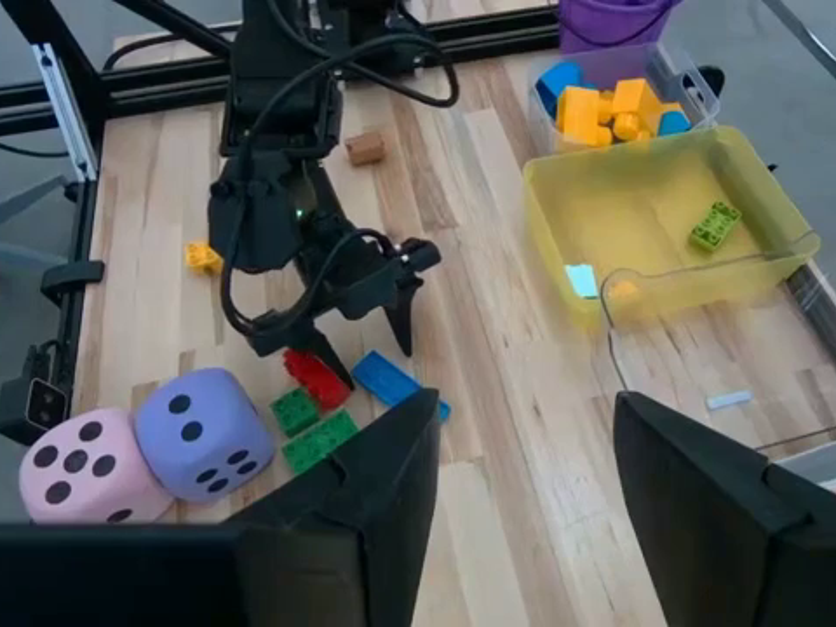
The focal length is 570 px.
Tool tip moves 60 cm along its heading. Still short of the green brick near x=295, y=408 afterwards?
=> No
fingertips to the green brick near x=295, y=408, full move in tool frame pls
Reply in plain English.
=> Shift 17.3 cm to the left, 20.0 cm down and 34.8 cm forward.
